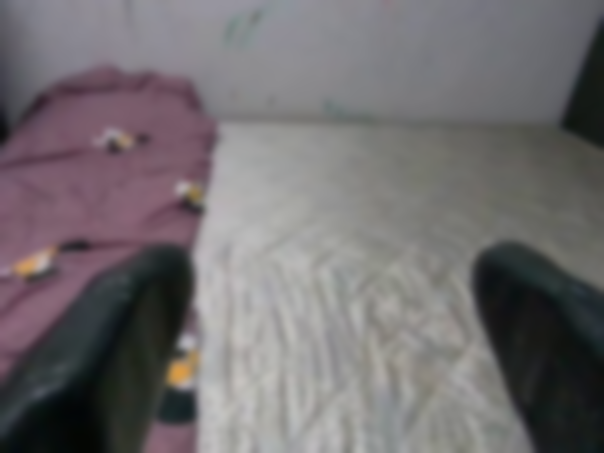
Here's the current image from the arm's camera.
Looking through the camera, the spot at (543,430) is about 7 centimeters away.
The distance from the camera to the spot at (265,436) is 50 centimeters.
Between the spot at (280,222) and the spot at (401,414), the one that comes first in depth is the spot at (401,414).
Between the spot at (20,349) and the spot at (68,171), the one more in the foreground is the spot at (20,349).
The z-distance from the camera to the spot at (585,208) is 104 centimeters.
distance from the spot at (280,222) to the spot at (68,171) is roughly 48 centimeters
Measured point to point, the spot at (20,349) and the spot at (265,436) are 33 centimeters apart.
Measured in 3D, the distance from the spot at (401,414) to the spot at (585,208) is 79 centimeters.
